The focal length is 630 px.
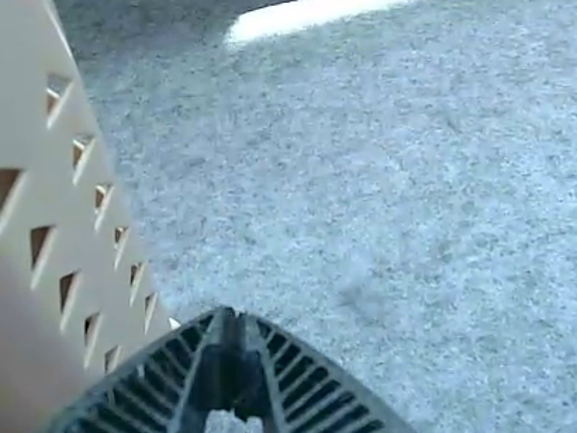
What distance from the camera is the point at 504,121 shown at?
0.955ft

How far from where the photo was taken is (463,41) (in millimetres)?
334

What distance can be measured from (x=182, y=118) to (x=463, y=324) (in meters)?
0.167

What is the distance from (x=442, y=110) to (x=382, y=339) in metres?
0.128

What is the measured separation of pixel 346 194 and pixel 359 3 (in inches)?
5.93

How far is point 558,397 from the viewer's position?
20.4cm

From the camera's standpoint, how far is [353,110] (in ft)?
0.999

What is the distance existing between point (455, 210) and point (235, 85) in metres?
0.133

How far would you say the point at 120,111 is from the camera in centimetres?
31.8

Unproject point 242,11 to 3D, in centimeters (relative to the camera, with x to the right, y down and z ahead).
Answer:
(-2.7, -12.0, 37.0)

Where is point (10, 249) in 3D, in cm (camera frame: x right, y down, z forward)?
(-4.8, 0.6, 11.0)

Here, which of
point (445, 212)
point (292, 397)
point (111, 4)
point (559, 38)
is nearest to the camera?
point (292, 397)

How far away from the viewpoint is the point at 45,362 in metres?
0.130

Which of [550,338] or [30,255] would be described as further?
[550,338]

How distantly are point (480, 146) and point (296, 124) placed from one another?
85 millimetres

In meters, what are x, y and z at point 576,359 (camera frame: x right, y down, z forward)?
(0.095, 0.047, 0.212)

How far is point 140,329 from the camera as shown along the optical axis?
0.179 metres

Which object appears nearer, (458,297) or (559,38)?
(458,297)

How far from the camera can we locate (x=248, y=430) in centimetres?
20.4

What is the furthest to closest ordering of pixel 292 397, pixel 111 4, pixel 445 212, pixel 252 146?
1. pixel 111 4
2. pixel 252 146
3. pixel 445 212
4. pixel 292 397

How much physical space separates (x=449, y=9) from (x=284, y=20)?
0.092 meters

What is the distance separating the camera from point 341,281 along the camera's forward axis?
24.0cm

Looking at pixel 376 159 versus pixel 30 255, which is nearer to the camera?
pixel 30 255
